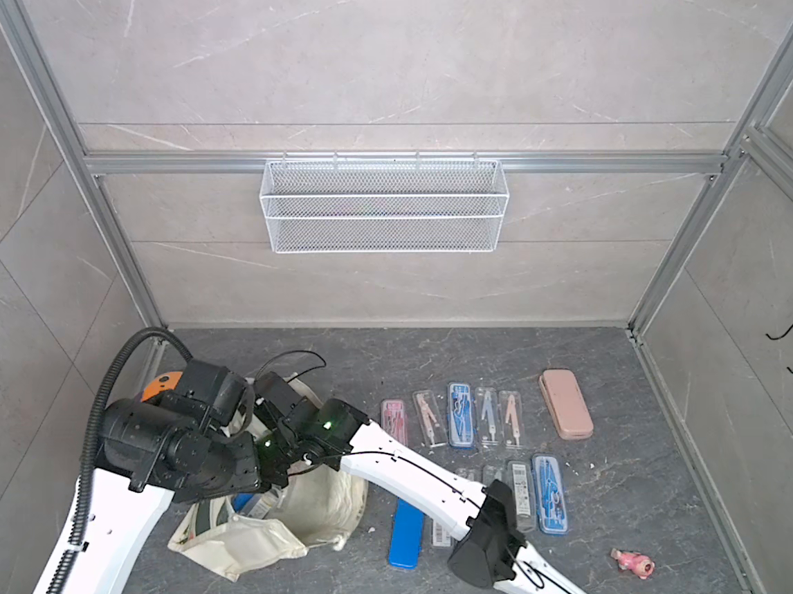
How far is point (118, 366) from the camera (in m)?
0.46
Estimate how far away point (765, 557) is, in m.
0.89
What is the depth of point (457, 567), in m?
0.65
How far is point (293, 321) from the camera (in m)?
1.26
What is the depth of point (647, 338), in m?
1.27
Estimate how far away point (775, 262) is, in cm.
86.6
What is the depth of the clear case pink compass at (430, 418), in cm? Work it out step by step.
Endpoints: (419, 390), (441, 445)
Actual span ≈ 13.0 cm
Span in the image = √((441 − 419)² + (445 − 390)²) = 59 px
Focal length ≈ 500 px
Distance = focal length × actual span / span in the image = 500 × 13.0 / 59 = 110.2 cm
